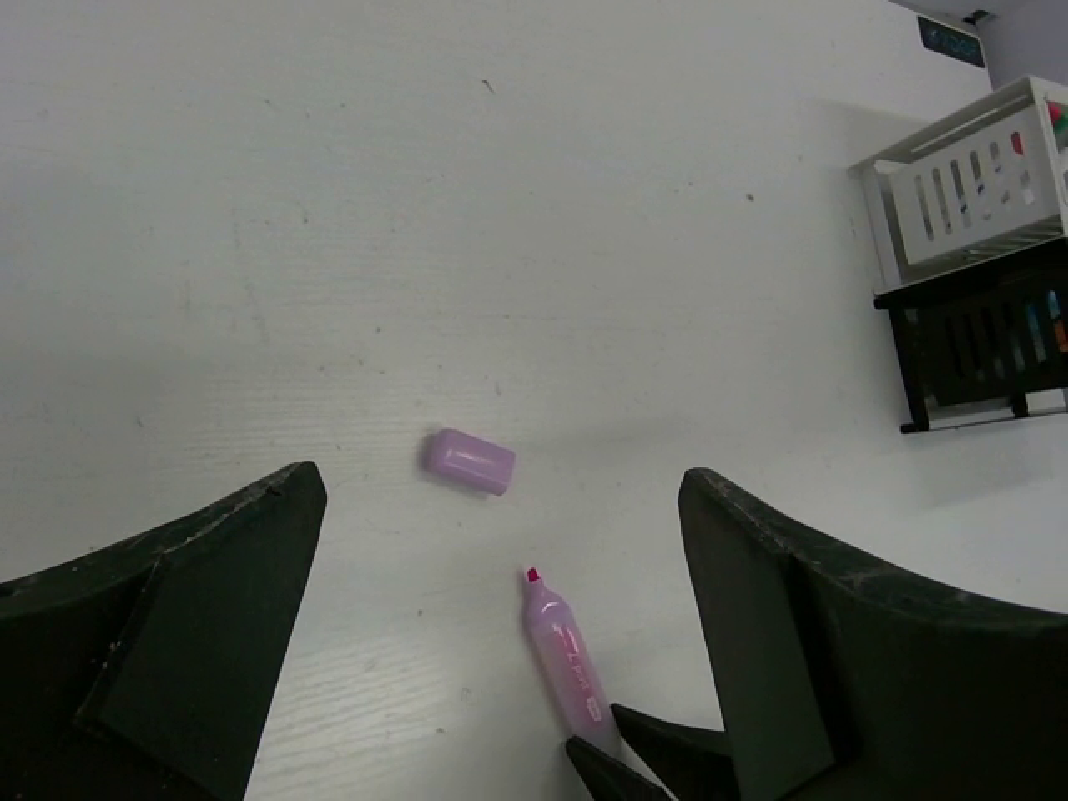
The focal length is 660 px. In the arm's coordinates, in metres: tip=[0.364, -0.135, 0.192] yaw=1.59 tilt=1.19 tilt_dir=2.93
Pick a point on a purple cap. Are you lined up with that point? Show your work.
Purple cap: pixel (461, 458)
Spot straight below the gripper: (329, 524)
Gap right in the image ~ 0.056 m
Gap up in the image ~ 0.032 m
Image right, in the arm's axes = (cos(yaw), sin(yaw)) = (cos(1.59), sin(1.59)) = (-0.019, 1.000)
Image up, in the arm's axes = (-sin(yaw), cos(yaw)) = (-1.000, -0.019)
Move = gap right * image right + gap up * image up = 0.056 * (-0.019, 1.000) + 0.032 * (-1.000, -0.019) = (-0.033, 0.055) m
New position = tip + move = (0.364, -0.135) + (-0.033, 0.055) = (0.331, -0.080) m
Length of the move = sqrt((-0.033)**2 + 0.055**2) = 0.064 m
Lined up (within 0.02 m)? 0.064 >= 0.02, so no
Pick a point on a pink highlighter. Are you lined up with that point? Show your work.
Pink highlighter: pixel (546, 613)
Spot straight below the gripper: (329, 524)
Gap right in the image ~ 0.111 m
Gap up in the image ~ -0.041 m
Image right, in the arm's axes = (cos(yaw), sin(yaw)) = (cos(1.59), sin(1.59)) = (-0.019, 1.000)
Image up, in the arm's axes = (-sin(yaw), cos(yaw)) = (-1.000, -0.019)
Move = gap right * image right + gap up * image up = 0.111 * (-0.019, 1.000) + (-0.041) * (-1.000, -0.019) = (0.039, 0.112) m
New position = tip + move = (0.364, -0.135) + (0.039, 0.112) = (0.403, -0.023) m
Length of the move = sqrt(0.039**2 + 0.112**2) = 0.119 m
Lined up (within 0.02 m)? 0.119 >= 0.02, so no
